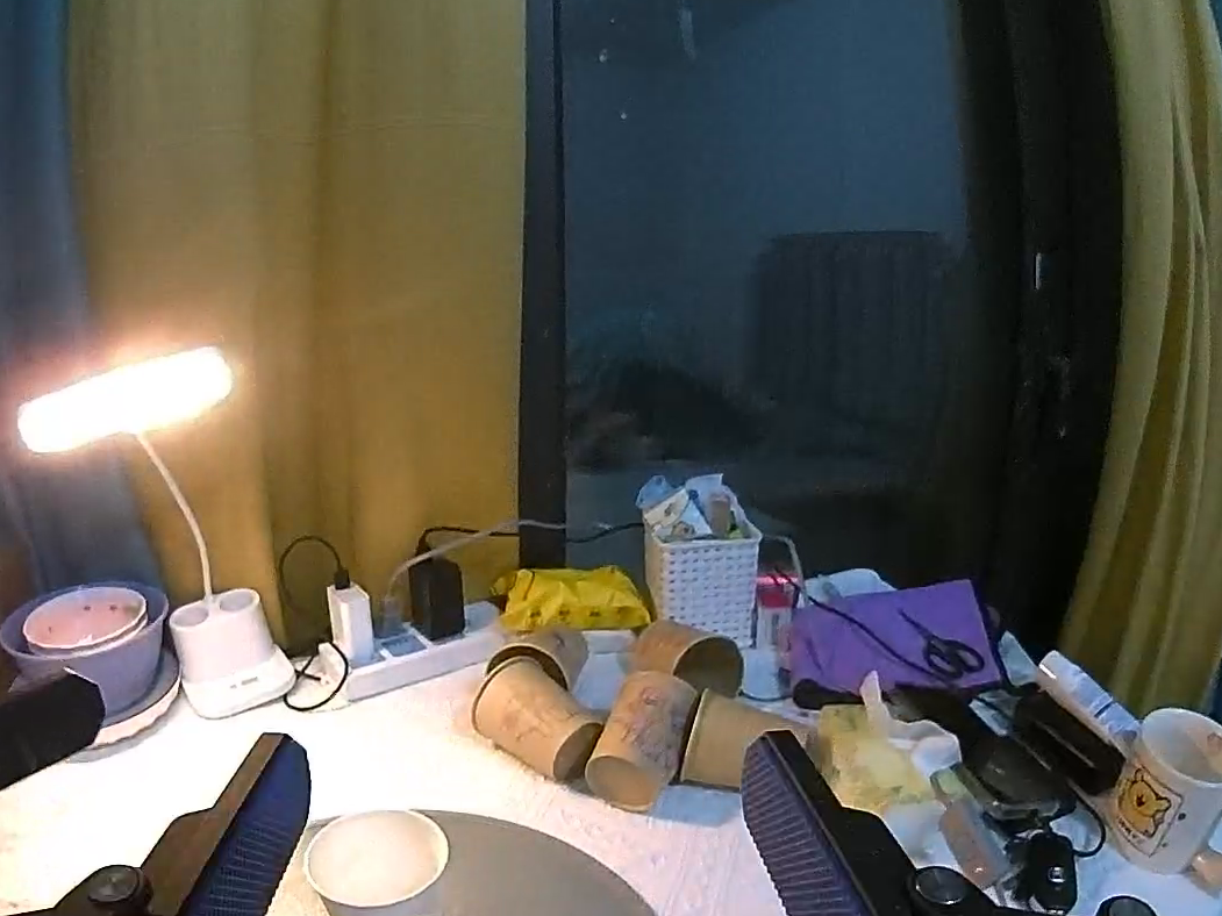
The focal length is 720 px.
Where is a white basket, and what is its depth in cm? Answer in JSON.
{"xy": [699, 581], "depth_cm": 65.8}
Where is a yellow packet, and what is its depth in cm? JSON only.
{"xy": [544, 598], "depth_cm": 67.6}
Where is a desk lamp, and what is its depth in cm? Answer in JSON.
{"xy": [234, 666], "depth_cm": 61.9}
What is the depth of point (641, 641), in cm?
63.2
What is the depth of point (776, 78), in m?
0.86
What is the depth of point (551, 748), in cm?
49.5
